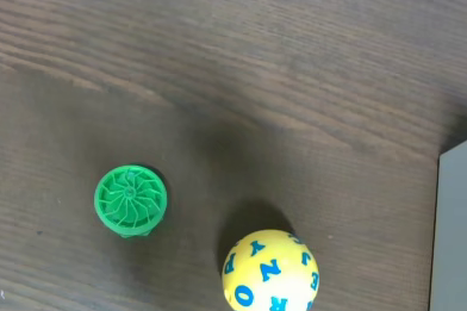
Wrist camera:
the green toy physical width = 2.0 inches
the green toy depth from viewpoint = 11.0 inches
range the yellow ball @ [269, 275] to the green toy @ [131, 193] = 4.5 inches
